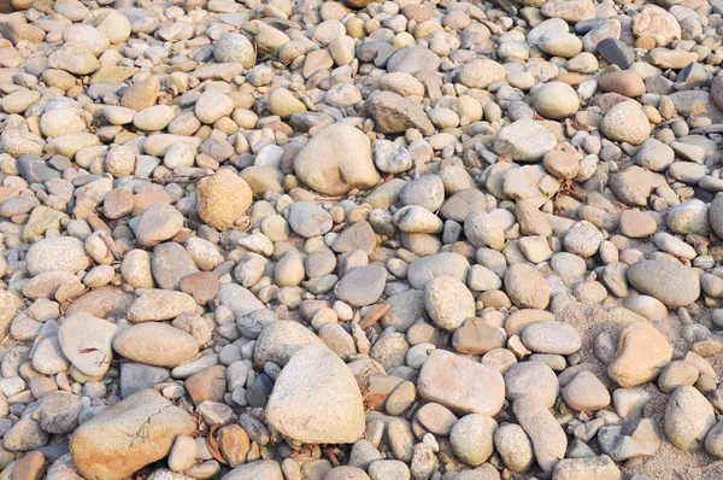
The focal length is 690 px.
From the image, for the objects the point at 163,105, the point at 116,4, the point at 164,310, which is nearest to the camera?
the point at 164,310

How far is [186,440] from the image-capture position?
2.57 m

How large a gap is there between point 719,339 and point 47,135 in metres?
4.02

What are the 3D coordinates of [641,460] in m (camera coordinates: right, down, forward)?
(1.04, 0.82, 2.57)

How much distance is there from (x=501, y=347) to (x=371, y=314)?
61cm

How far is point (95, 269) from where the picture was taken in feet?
11.1

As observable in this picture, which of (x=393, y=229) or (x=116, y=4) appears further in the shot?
(x=116, y=4)

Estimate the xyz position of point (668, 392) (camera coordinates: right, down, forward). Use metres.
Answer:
(1.23, 0.61, 2.77)

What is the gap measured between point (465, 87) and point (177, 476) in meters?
3.21

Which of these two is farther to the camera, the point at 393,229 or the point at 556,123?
the point at 556,123

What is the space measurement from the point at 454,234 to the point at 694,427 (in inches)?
56.9

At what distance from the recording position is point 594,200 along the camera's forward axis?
3.82 metres

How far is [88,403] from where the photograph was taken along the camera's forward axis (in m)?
2.87

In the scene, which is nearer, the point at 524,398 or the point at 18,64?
the point at 524,398

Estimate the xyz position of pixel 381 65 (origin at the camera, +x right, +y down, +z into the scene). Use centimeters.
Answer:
(15, -127, 504)

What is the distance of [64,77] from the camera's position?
4918mm

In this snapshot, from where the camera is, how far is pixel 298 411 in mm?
2520

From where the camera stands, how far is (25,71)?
5.05m

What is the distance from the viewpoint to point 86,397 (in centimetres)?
289

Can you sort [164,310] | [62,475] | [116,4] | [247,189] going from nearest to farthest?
[62,475] → [164,310] → [247,189] → [116,4]

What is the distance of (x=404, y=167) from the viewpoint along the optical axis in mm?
3947

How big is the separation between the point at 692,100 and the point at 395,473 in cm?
323

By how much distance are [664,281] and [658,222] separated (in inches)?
21.4
